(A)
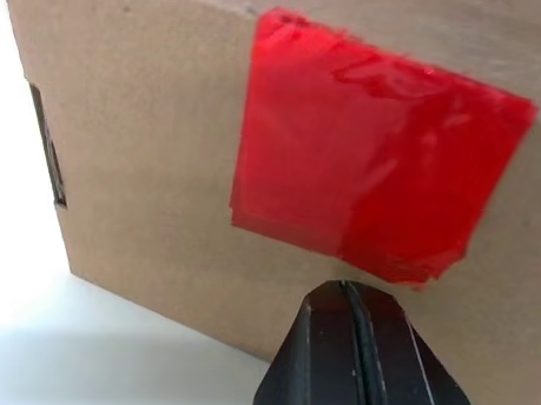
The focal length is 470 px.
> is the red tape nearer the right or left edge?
right
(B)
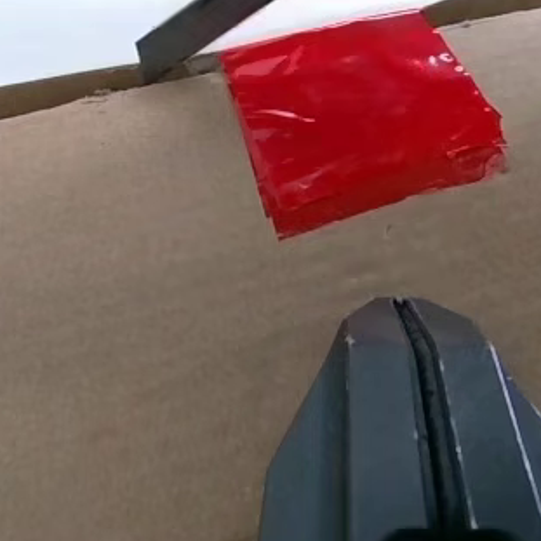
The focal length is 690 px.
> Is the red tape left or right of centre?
right
